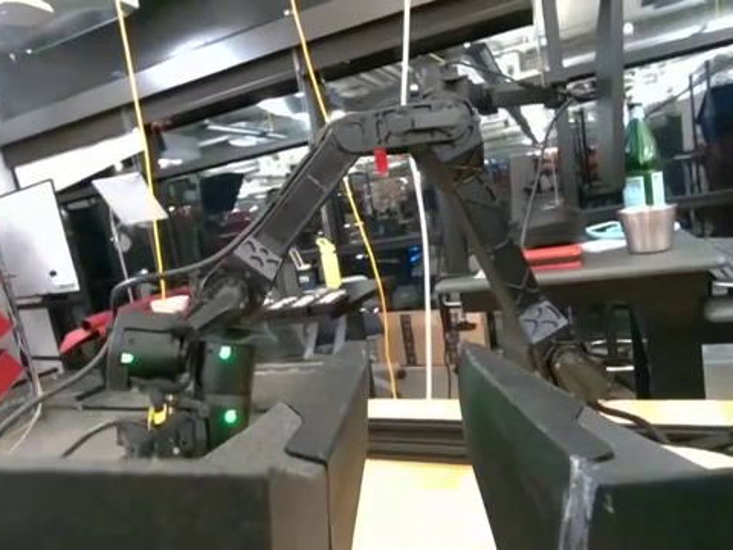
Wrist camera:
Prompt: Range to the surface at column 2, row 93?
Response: around 4.00 m

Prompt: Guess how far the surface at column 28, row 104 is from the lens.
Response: around 3.96 m

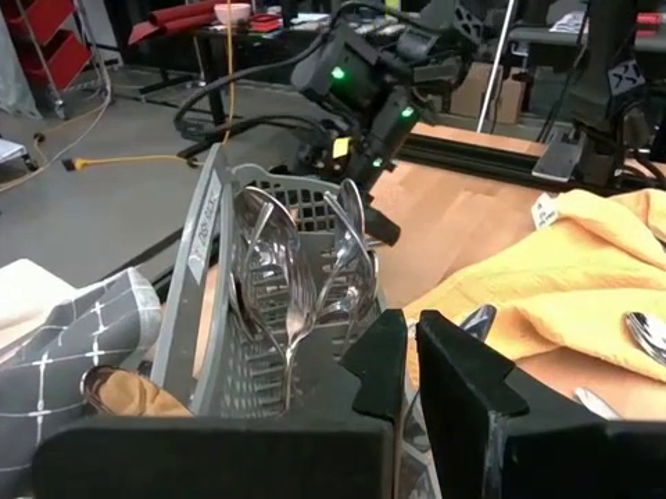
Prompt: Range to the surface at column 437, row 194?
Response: around 0.64 m

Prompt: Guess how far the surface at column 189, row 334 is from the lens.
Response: around 0.17 m

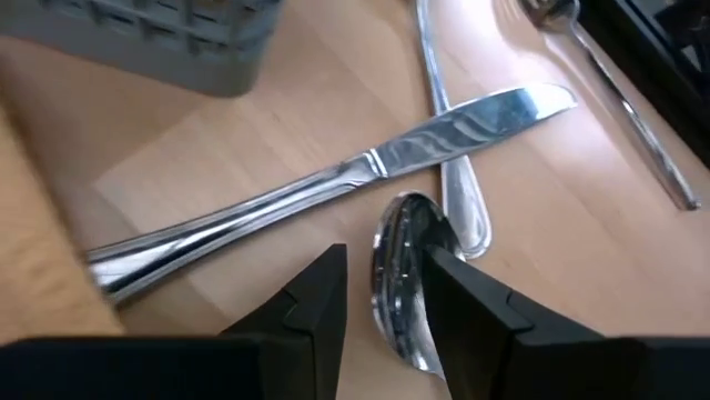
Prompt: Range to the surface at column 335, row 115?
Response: around 0.14 m

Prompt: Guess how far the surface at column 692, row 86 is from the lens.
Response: around 0.20 m

